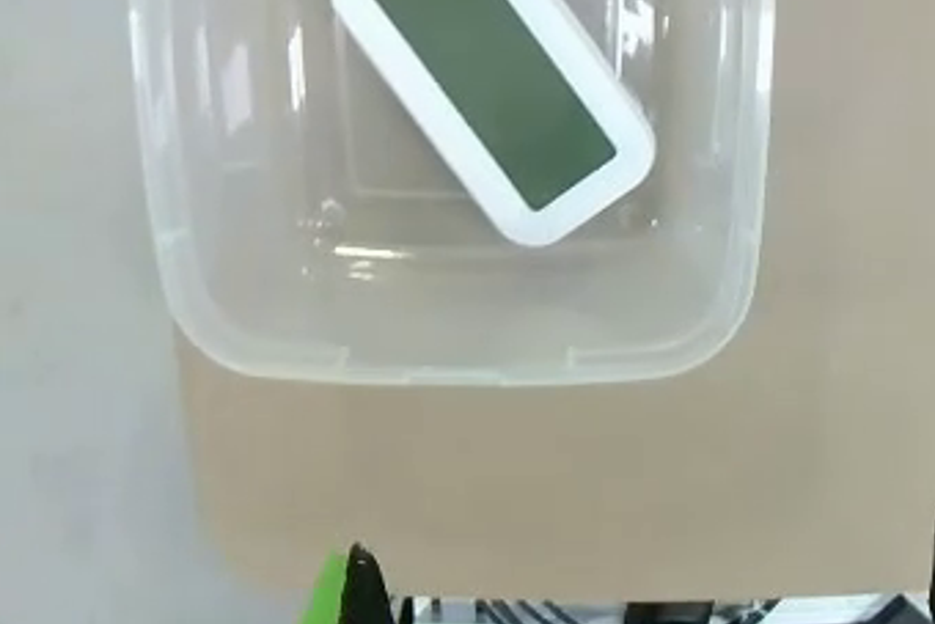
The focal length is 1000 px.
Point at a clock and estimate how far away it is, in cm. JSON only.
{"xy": [493, 67], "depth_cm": 36.4}
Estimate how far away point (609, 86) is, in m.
0.367
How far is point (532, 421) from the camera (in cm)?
45.4
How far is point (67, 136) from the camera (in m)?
1.277
